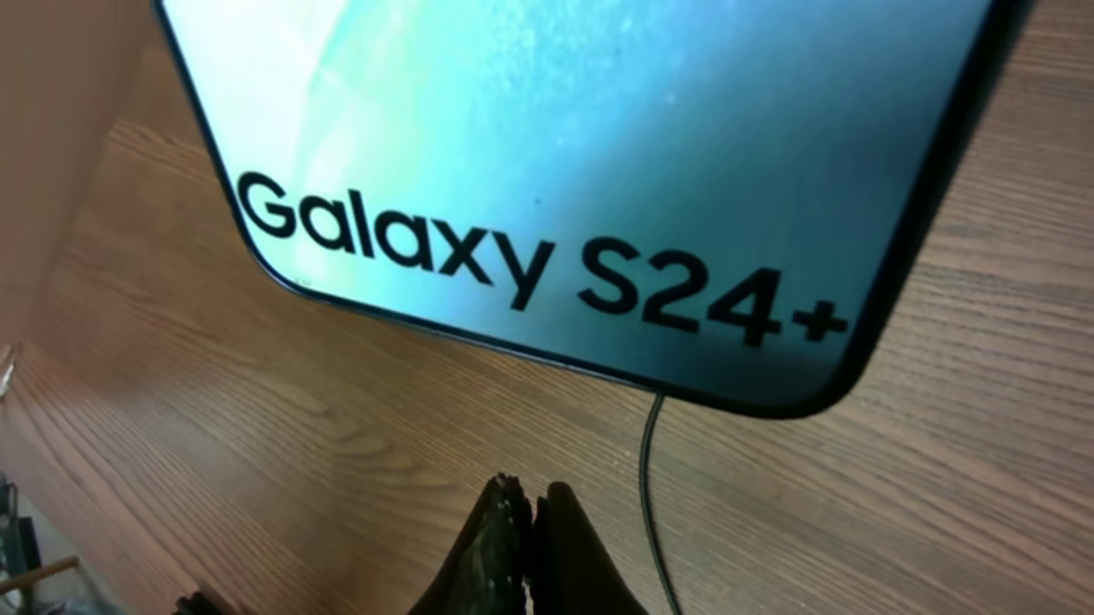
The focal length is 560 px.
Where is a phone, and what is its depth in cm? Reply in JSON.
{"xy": [609, 187], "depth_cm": 4.9}
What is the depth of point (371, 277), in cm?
6.6
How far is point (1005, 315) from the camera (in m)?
0.299
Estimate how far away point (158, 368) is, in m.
0.555
